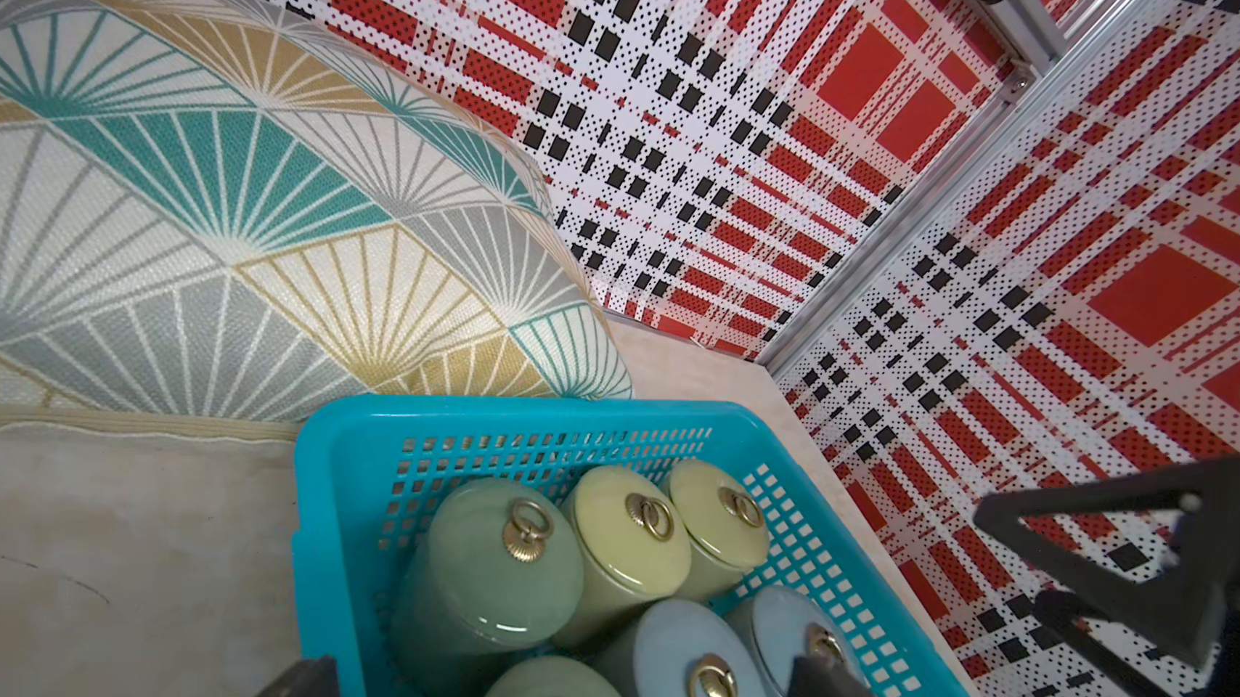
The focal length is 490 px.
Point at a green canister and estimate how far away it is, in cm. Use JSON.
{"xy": [492, 583], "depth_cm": 21.1}
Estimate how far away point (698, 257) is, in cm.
68.0
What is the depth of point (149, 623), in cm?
22.2
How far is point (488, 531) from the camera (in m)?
0.23
